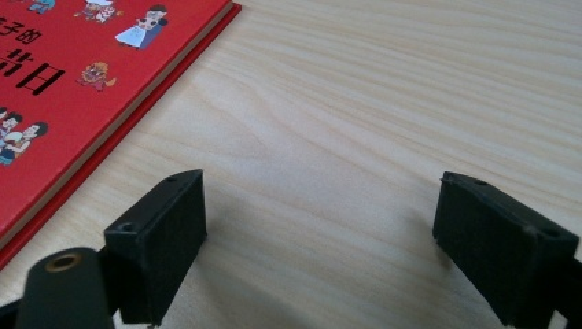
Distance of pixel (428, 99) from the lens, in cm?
13.1 centimetres
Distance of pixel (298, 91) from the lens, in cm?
13.3 centimetres
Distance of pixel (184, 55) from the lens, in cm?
13.8 centimetres
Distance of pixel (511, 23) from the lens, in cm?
15.6 centimetres
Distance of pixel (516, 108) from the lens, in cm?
12.8 centimetres
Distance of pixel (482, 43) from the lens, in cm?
14.9 centimetres
